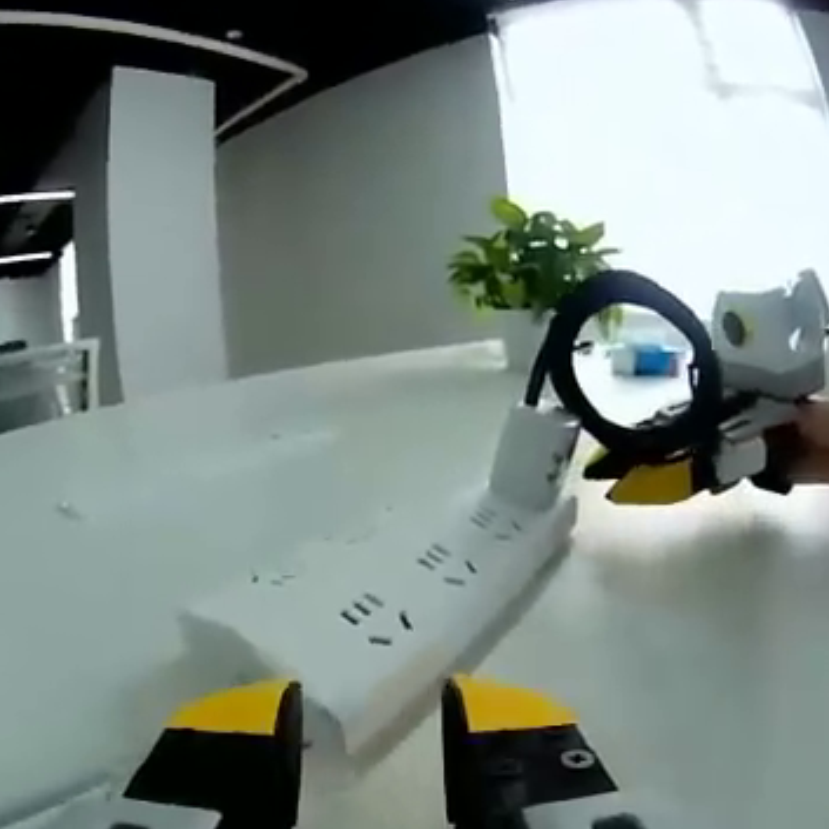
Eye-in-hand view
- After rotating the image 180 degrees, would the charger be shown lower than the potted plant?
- No.
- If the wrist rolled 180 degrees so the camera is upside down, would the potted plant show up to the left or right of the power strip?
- Left.
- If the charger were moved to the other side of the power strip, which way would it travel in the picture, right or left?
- Left.
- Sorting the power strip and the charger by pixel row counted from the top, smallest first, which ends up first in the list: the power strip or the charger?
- The charger.
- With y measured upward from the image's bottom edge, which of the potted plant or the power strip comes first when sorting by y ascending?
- The power strip.
